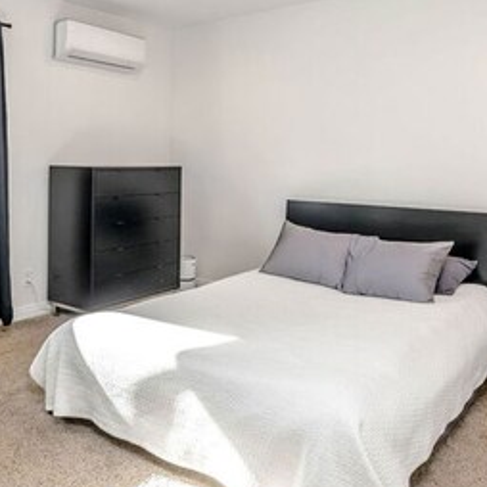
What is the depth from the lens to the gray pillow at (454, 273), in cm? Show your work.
Opposite edges: (458, 256), (448, 295)
Actual size parallel to the image plane ~ 23.9 cm
Size in the image = sqrt((458 - 448)**2 + (295 - 256)**2) = 40 px
Focal length ~ 560 px
Depth = focal length * actual size / size in the image = 560 * 23.9 / 40 = 334.6 cm
